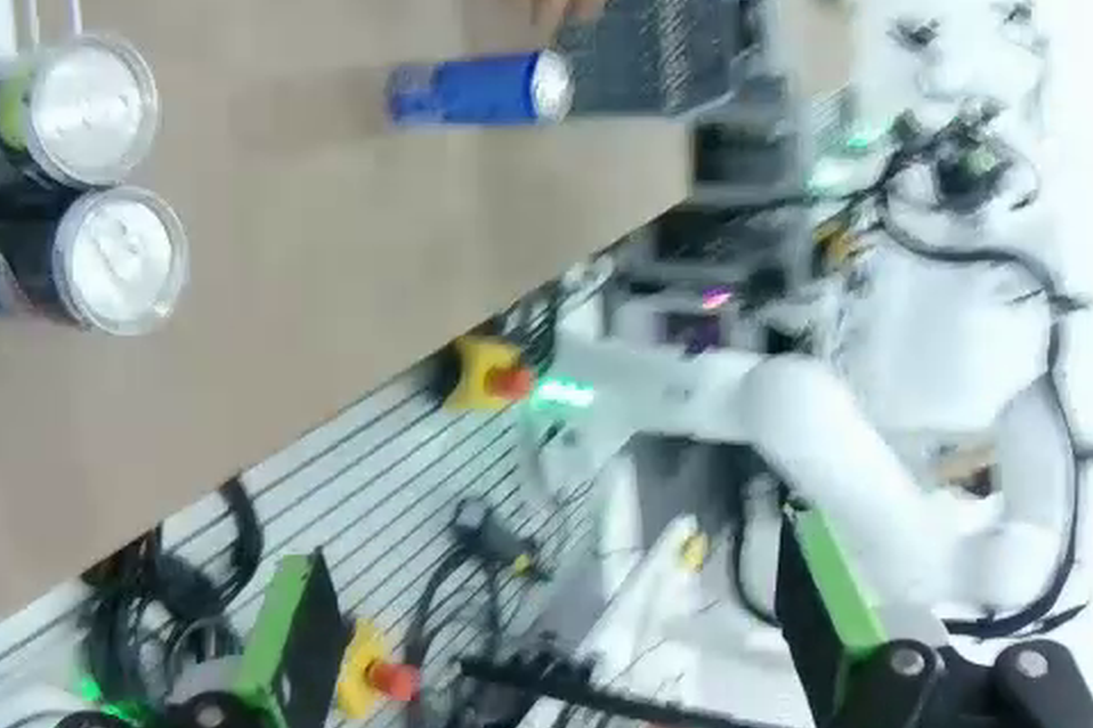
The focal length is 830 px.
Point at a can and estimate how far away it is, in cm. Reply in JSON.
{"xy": [523, 87], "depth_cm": 56.9}
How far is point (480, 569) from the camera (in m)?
1.01
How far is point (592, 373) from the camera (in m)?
1.06
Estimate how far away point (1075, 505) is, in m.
0.74
